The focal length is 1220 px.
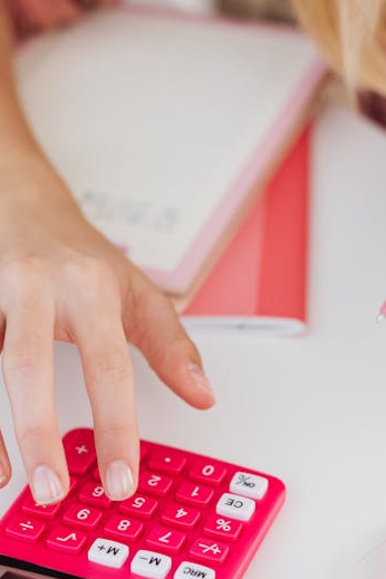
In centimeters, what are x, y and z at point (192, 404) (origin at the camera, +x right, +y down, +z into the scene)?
(0, 5, 51)

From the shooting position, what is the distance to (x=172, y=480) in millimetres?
469

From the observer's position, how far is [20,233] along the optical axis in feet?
1.83

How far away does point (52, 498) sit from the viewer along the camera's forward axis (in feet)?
1.46

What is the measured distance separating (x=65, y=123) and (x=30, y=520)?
1.04 feet

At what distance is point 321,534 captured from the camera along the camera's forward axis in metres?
0.46

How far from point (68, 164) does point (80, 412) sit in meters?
0.19

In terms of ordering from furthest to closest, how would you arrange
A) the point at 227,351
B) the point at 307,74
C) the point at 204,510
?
the point at 307,74, the point at 227,351, the point at 204,510

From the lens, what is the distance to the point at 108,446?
18.3 inches

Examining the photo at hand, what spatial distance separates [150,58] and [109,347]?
34cm

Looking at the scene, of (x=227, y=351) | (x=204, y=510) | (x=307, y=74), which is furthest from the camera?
(x=307, y=74)

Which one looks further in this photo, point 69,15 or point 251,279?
point 69,15

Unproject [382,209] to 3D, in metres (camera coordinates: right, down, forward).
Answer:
(0.10, -0.04, 0.65)

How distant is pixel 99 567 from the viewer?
1.43 feet

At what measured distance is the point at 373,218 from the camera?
65cm

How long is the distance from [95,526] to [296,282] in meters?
0.19

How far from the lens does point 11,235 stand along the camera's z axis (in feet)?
1.83

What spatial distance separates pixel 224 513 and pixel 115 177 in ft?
0.86

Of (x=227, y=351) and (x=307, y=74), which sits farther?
(x=307, y=74)

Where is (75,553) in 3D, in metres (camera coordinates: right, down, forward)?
(-0.04, 0.10, 0.44)

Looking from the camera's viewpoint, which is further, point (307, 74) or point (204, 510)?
point (307, 74)

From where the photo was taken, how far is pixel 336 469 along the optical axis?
1.62 feet

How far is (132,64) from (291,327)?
0.28 m
